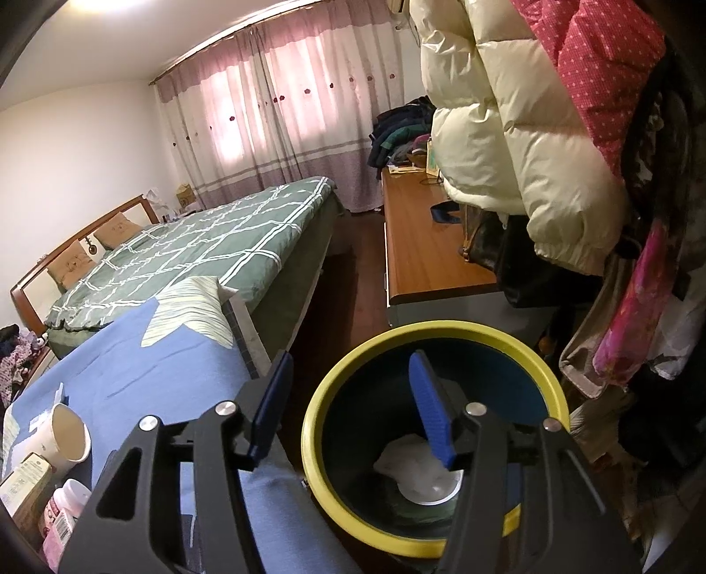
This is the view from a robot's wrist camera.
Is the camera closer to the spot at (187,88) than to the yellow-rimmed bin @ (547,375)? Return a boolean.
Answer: false
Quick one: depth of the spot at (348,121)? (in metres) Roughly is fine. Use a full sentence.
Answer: The spot at (348,121) has a depth from the camera of 2.3 meters.
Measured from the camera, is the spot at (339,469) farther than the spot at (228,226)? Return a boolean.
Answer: false
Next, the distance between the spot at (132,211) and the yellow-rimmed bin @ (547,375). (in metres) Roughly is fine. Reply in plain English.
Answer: Straight-line distance, the spot at (132,211) to the yellow-rimmed bin @ (547,375): 3.3 meters.
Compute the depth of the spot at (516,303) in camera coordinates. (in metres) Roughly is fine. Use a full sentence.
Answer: The camera is separated from the spot at (516,303) by 0.3 meters.
